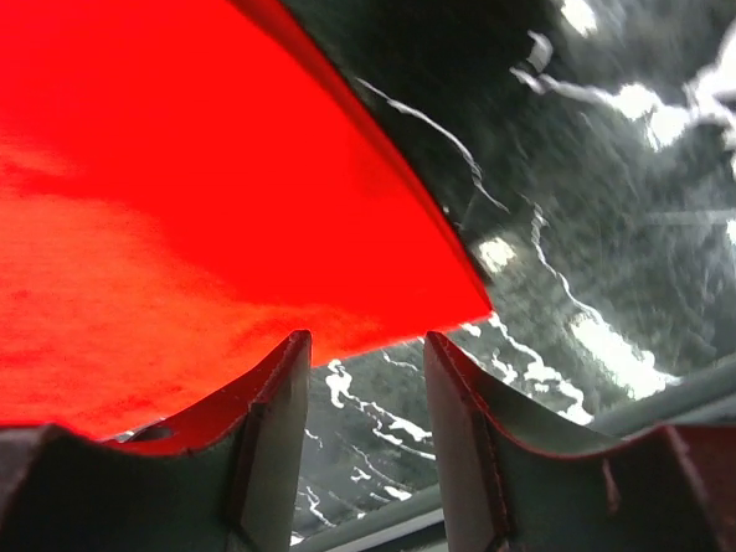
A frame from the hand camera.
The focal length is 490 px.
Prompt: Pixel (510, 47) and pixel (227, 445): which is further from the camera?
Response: pixel (510, 47)

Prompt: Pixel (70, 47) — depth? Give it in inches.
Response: 5.4

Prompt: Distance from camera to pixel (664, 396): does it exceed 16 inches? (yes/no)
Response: no

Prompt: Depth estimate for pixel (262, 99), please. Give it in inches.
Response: 5.4

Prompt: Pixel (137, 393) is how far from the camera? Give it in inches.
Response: 9.2

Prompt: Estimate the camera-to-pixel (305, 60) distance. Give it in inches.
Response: 5.0

